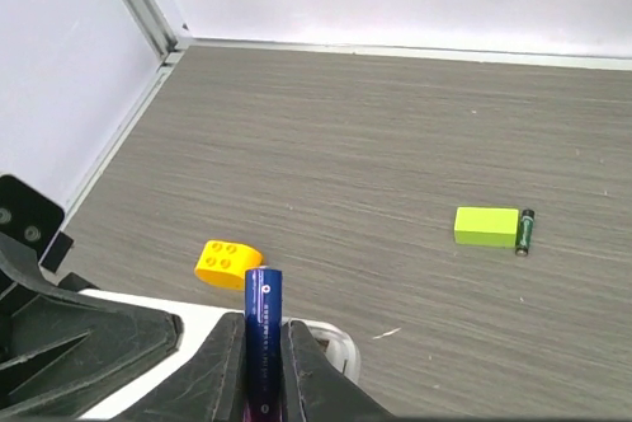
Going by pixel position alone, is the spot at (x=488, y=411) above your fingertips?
No.
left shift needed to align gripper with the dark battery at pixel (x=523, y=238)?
no
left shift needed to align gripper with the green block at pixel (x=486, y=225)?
no
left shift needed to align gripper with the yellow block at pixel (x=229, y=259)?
yes
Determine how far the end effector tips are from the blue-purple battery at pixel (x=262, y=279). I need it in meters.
I'd put it at 0.017 m.
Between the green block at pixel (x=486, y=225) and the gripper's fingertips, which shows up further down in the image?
The gripper's fingertips are further down in the image.
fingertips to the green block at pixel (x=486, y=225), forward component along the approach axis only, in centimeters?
Roughly 24.4 cm ahead of the tips.
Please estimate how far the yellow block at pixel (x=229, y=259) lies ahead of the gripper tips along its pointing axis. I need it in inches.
It's 10.0 in.
